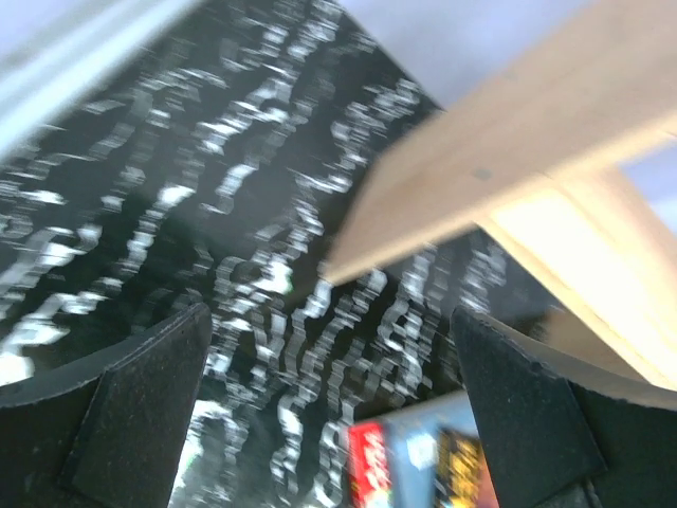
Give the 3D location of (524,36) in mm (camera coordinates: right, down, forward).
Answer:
(246, -296, 546)

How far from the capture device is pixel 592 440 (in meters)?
0.068

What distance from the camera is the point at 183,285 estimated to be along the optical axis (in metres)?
0.369

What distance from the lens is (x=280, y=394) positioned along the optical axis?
39.0 cm

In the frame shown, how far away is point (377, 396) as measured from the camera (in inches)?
17.57

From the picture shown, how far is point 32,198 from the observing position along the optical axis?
32.4cm

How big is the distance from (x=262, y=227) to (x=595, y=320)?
31.4 cm

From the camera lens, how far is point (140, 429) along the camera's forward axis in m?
0.093

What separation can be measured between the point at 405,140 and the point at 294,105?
14.8 centimetres

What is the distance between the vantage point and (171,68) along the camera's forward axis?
41.8 cm

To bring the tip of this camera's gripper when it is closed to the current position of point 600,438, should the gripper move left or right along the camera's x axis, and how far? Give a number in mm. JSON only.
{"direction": "right", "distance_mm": 44}

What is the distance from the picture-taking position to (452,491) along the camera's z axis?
40.2cm

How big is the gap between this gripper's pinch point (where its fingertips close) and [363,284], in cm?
32.8

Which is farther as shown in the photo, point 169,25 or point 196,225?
point 169,25

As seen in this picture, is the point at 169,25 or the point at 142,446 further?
the point at 169,25

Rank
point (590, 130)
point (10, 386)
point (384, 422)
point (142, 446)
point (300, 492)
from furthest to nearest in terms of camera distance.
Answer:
1. point (384, 422)
2. point (300, 492)
3. point (590, 130)
4. point (142, 446)
5. point (10, 386)

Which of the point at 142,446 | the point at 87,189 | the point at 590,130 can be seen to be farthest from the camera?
the point at 87,189

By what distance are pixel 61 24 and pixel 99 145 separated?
119mm

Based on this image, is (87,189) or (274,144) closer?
(87,189)

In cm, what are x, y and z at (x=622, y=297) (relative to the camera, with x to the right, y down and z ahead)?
(24.4, 3.5, 35.3)

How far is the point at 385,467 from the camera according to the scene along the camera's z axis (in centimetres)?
40.2

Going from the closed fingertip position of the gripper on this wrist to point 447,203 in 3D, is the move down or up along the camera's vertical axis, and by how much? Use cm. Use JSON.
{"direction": "up", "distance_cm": 6.2}

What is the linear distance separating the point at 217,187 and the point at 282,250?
9.1 centimetres

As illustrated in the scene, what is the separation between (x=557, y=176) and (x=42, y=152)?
387 mm

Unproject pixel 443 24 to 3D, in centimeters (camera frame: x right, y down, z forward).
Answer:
(14.5, -32.6, 57.1)

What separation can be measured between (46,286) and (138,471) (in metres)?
0.287

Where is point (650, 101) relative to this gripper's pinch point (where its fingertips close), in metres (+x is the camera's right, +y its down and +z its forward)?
(0.164, -0.101, 0.064)
